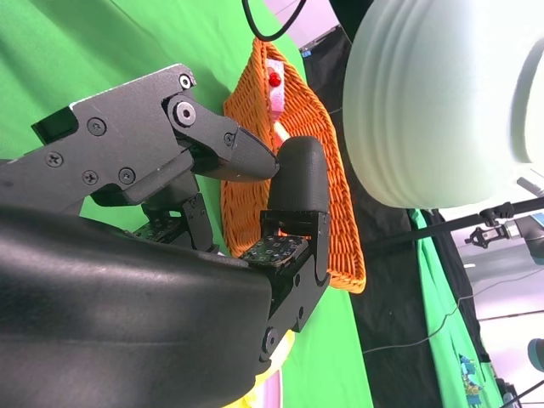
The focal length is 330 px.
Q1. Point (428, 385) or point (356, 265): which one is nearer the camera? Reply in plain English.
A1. Between point (428, 385) and point (356, 265), the one more in the foreground is point (356, 265).

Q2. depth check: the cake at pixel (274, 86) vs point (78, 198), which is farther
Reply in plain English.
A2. Comparing how far the cake at pixel (274, 86) and point (78, 198) are from the camera, the farther is the cake at pixel (274, 86).

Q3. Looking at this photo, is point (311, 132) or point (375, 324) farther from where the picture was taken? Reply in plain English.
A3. Of the two, point (311, 132) and point (375, 324), the farther is point (375, 324).

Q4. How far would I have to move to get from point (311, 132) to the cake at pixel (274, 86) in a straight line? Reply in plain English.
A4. In the real scene, point (311, 132) and the cake at pixel (274, 86) are separated by 16.5cm, point to point.

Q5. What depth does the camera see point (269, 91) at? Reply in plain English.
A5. The distance from the camera to point (269, 91) is 34.0cm.

